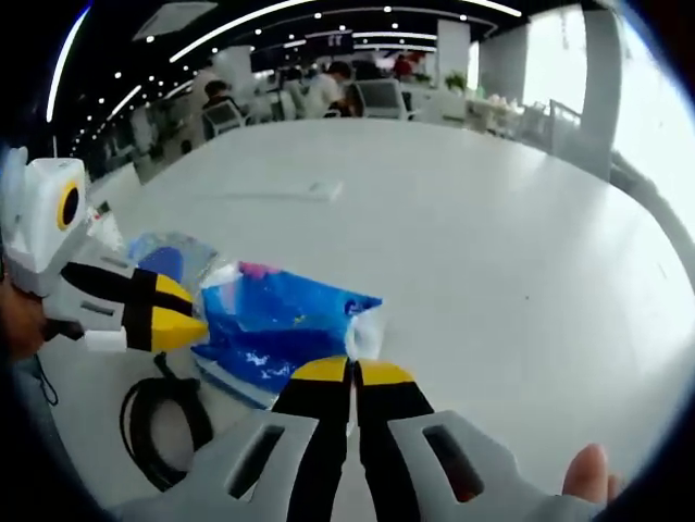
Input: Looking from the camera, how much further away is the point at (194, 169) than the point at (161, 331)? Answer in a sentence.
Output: The point at (194, 169) sits deeper in the scene than the point at (161, 331), by 42.5 centimeters.
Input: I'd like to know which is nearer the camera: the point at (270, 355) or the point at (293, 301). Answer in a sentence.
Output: The nearer to the camera, of the point at (270, 355) and the point at (293, 301), is the point at (270, 355).
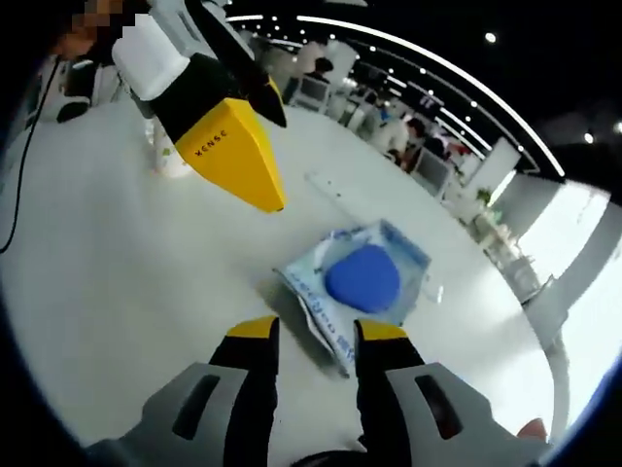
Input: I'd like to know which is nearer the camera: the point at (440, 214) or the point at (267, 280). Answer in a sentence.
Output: The nearer to the camera, of the point at (440, 214) and the point at (267, 280), is the point at (267, 280).
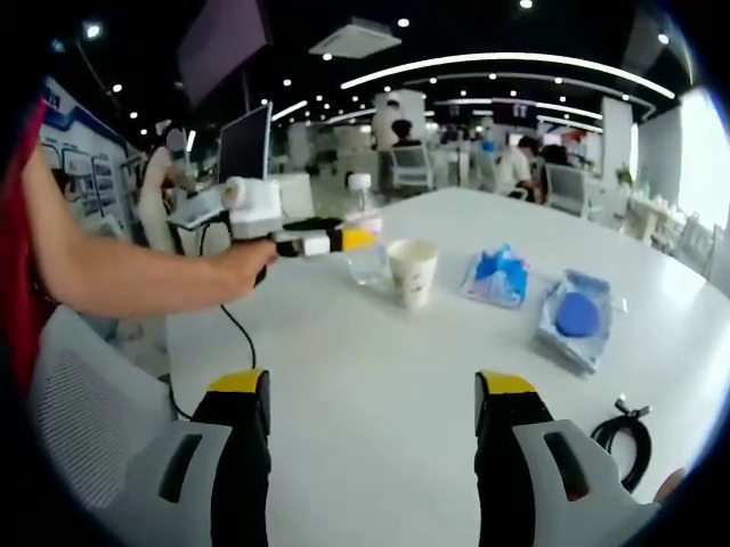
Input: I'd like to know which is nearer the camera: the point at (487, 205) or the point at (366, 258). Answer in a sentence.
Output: The nearer to the camera, of the point at (487, 205) and the point at (366, 258), is the point at (366, 258).
